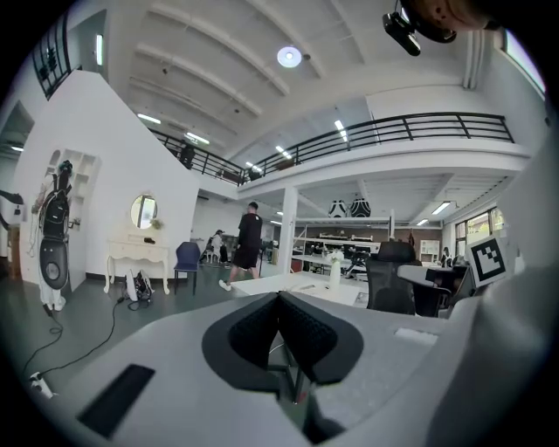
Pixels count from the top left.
How far away does pixel (x=264, y=168) sit from the point where this was shot? Answer in feet.
Answer:
About 14 feet from the camera.
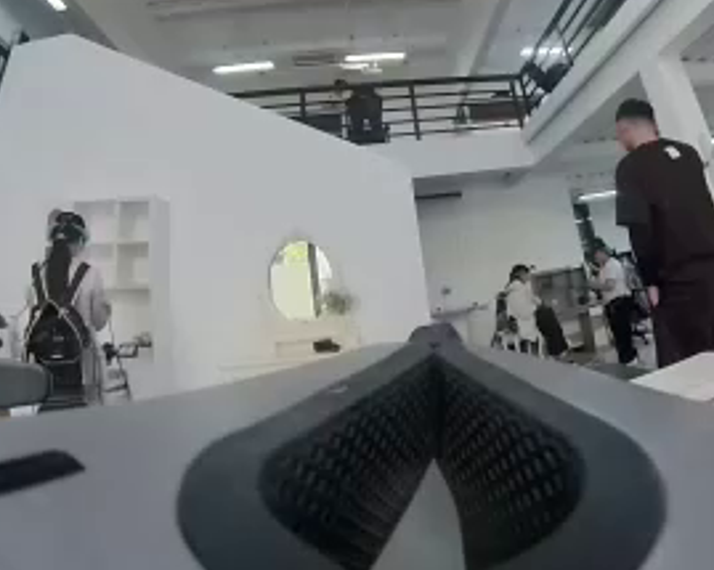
How far away does pixel (x=659, y=91) sit from the point where this was shot? Answer in feet.
Answer:
About 7 feet from the camera.
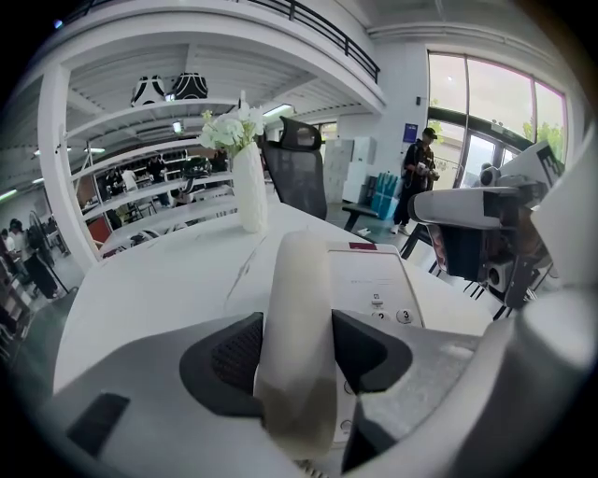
How far away does pixel (x=214, y=201) sit from the point where this was shot? Answer in feet.
Answer:
About 6 feet from the camera.
